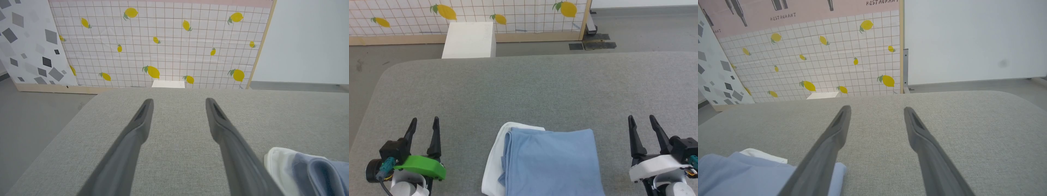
Q: Would you say the surface at (x=58, y=123) is behind the surface at (x=157, y=94), depth-wise, from the camera's view? (Y/N)
A: Y
Q: Would you say the surface at (x=78, y=129) is behind the surface at (x=272, y=78), depth-wise, from the camera's view? (Y/N)
A: N
Q: Would you say the surface at (x=202, y=98) is behind the surface at (x=186, y=125), depth-wise, from the camera's view? (Y/N)
A: Y
